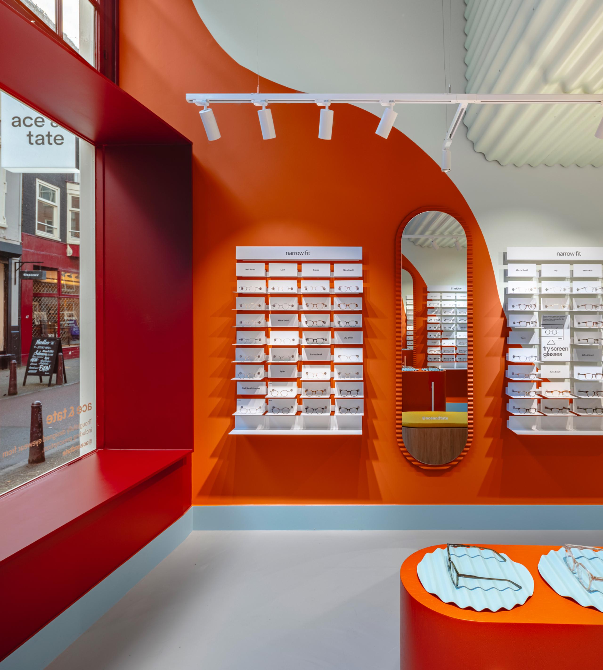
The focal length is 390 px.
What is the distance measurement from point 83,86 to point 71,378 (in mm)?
1894

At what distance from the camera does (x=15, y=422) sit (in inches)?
91.9

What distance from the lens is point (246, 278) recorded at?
320cm

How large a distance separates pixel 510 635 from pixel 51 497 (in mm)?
2304

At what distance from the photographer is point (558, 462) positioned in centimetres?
326

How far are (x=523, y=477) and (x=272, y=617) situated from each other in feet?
7.54

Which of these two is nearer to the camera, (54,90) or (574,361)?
(54,90)

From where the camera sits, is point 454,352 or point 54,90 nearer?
point 54,90

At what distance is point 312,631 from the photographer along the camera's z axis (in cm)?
213

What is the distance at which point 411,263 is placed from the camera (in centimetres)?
318

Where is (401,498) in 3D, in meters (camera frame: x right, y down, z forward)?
(0.83, 1.35, 3.24)

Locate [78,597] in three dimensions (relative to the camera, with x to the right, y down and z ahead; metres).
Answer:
(-1.19, 1.40, 2.10)

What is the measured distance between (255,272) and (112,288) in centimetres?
113

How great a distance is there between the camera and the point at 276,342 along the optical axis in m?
3.17

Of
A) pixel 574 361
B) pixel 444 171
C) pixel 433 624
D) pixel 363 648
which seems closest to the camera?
pixel 433 624

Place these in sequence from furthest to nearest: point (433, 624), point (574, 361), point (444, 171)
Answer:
point (574, 361) → point (444, 171) → point (433, 624)

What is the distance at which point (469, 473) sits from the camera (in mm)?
3246

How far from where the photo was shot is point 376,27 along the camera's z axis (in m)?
3.20

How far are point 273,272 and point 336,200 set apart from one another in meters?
0.79

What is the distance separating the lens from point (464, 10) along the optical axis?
3207 millimetres

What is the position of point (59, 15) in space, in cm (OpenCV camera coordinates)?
(-166, -219, 268)

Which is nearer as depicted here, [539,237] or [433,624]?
[433,624]

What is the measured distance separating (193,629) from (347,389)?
1.82 meters
